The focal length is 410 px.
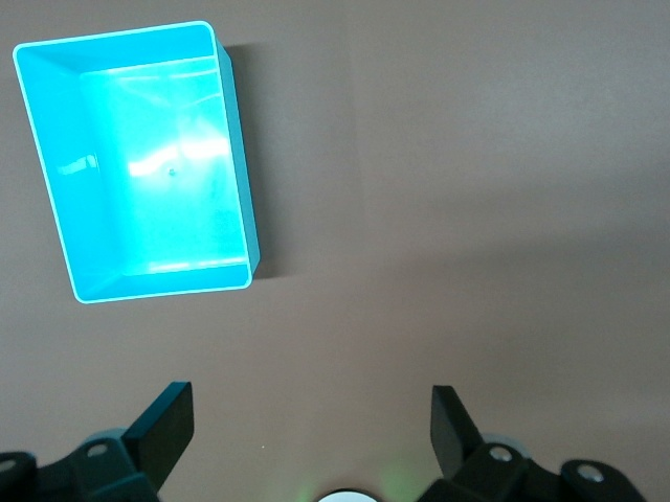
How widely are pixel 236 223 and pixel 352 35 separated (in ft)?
1.03

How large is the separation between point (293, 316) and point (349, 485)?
1.098 ft

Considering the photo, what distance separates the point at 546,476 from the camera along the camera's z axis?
0.10 meters

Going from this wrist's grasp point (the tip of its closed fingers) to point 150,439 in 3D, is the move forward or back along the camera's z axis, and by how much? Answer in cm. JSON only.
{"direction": "back", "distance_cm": 4.7}

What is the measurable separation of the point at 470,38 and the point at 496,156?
16.4 centimetres

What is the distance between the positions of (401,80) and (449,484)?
562mm

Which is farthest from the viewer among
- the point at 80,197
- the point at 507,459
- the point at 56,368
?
the point at 56,368

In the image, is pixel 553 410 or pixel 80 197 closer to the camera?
pixel 80 197

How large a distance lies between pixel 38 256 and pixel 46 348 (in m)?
0.16

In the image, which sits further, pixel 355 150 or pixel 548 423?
pixel 548 423

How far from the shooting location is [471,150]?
58.1 cm

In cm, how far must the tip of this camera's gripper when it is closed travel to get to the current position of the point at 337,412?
55.8

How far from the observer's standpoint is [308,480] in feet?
2.35

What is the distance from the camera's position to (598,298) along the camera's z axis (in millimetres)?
629

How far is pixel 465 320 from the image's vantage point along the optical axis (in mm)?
641

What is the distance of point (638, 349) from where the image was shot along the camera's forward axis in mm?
648

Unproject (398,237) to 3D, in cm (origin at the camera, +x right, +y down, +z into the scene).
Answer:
(9.0, -2.6, 61.3)

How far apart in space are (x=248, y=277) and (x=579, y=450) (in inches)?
24.97

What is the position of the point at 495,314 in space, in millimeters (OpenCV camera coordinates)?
(248, 93, 638)

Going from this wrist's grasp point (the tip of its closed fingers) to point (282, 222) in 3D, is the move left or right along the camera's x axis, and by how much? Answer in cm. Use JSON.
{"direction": "left", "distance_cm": 7.4}

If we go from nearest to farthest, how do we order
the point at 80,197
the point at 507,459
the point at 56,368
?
the point at 507,459, the point at 80,197, the point at 56,368

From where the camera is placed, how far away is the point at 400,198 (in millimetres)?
599

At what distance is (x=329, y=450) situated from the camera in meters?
0.70

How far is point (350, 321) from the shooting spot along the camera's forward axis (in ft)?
2.12

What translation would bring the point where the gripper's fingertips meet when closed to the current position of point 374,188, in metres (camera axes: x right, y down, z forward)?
(0.063, -0.160, 0.432)

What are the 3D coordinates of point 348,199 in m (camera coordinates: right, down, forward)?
(0.014, -0.083, 0.600)
